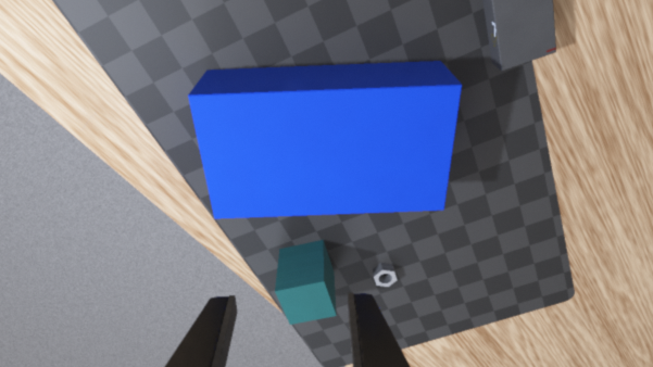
How should I move, left or right, to get my gripper in line with the box seen at <326, 138>?
=> Right
The nut seen at <387, 278>, left of the hand or right of it?
=> Right
Is the gripper lined up with point <268, 149> to within 1 in?
=> No
